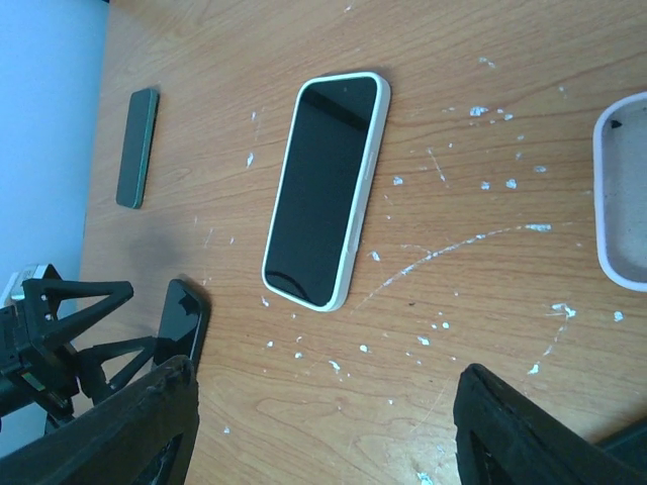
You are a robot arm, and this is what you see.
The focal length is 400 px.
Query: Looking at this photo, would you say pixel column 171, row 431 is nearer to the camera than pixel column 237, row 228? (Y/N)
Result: Y
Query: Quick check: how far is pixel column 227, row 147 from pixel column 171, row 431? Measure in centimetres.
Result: 31.1cm
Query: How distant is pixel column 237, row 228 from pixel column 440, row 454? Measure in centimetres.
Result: 22.6cm
